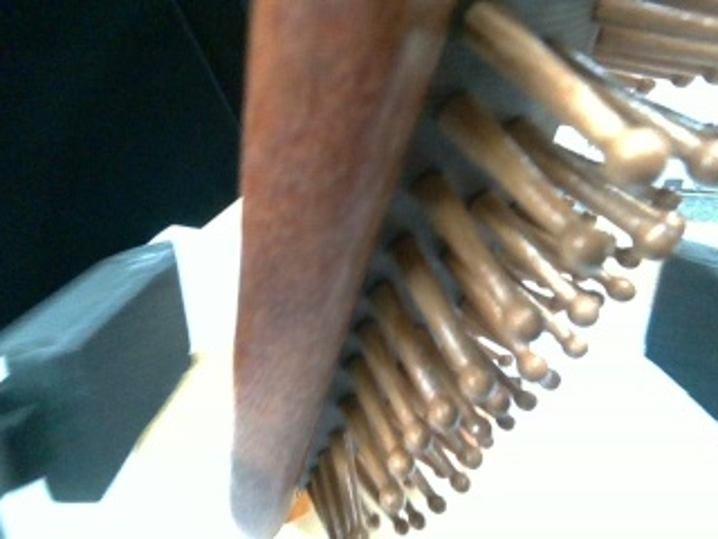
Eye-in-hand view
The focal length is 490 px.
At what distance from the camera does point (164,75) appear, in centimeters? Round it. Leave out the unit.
109

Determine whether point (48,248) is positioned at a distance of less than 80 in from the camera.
yep

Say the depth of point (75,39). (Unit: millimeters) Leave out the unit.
967

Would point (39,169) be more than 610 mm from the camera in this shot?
yep

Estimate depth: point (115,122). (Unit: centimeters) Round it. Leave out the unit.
105

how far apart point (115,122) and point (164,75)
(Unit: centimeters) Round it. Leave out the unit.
15

